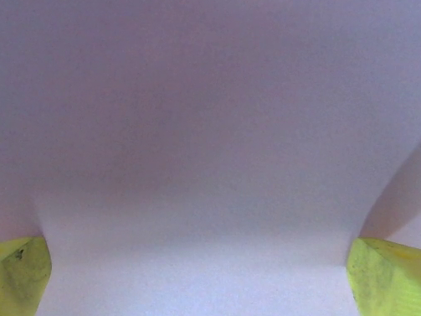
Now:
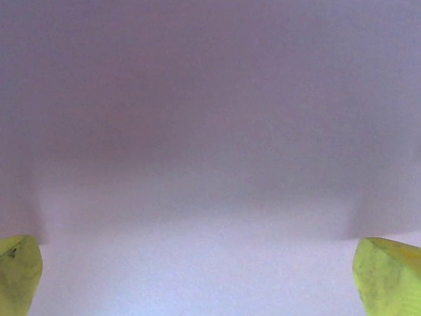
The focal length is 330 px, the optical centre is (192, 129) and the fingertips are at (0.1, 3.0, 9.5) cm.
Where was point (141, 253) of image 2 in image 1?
[147, 279]
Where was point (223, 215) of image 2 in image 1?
[235, 242]
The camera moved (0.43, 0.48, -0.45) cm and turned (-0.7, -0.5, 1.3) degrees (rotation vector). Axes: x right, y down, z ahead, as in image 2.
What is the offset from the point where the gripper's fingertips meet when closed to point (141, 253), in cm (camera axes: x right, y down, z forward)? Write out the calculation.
In image 1: (147, 279)
Lens distortion: small
Corrected for the turn = (147, 279) rotated by (0.7, 0.5, -1.3) degrees = (154, 275)
Parallax in y = 275 - 253 = 22 px
Pixels from centre = 275 - 129 = 146 px
Depth = (focal length × move down - pixels from centre × move ahead) / parallax = (330 × 0.48 - 146 × (-0.45)) / 22 = (158.4 - (-65.7)) / 22 = 224.1 / 22 = 10.2 cm
Right of the camera = (x - centre x) × depth / focal length = (141 - 192) × 10.2 / 330 = -1.6 cm
Down from the camera = (y - centre y) × depth / focal length = (253 - 129) × 10.2 / 330 = 3.8 cm
From the fingertips = (right, down, depth) - fingertips = (-1.6, 3.8, 10.2) - (0.1, 3.0, 9.5) = (-1.7, 0.8, 0.7) cm
Would the fingertips close on that exact spot? maybe
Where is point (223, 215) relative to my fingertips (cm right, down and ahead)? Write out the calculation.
In image 1: (235, 242)
Lens distortion: small
Corrected for the turn = (235, 242) rotated by (0.7, 0.5, -1.3) degrees = (240, 237)
Parallax in y = 237 - 215 = 22 px
Pixels from centre = 237 - 129 = 108 px
Depth = (focal length × move down - pixels from centre × move ahead) / parallax = (330 × 0.48 - 108 × (-0.45)) / 22 = (158.4 - (-48.6)) / 22 = 207 / 22 = 9.4 cm
Right of the camera = (x - centre x) × depth / focal length = (223 - 192) × 9.4 / 330 = 0.9 cm
Down from the camera = (y - centre y) × depth / focal length = (215 - 129) × 9.4 / 330 = 2.4 cm
From the fingertips = (right, down, depth) - fingertips = (0.9, 2.4, 9.4) - (0.1, 3.0, 9.5) = (0.8, -0.6, -0.1) cm
Would the fingertips close on that exact spot? yes
